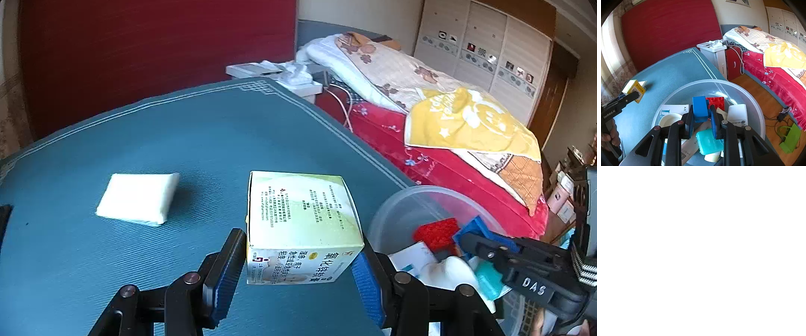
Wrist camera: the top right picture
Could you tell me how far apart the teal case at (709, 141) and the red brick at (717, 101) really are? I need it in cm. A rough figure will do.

9

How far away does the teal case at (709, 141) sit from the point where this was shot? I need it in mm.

88

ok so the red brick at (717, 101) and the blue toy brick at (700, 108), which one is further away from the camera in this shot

red brick

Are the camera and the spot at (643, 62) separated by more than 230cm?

No

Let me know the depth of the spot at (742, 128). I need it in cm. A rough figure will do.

7

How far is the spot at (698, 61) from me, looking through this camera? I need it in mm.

355

